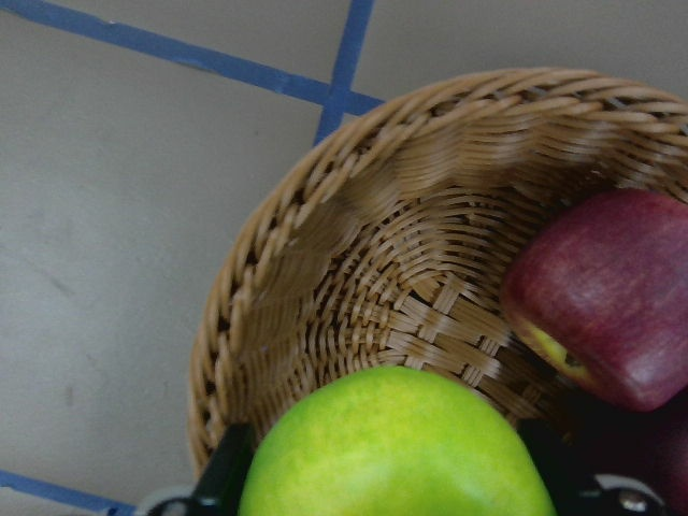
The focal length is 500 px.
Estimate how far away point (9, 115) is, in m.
0.233
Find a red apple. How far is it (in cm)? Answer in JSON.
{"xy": [596, 290], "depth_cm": 17.1}
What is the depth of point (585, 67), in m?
0.227
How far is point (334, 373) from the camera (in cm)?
24.1
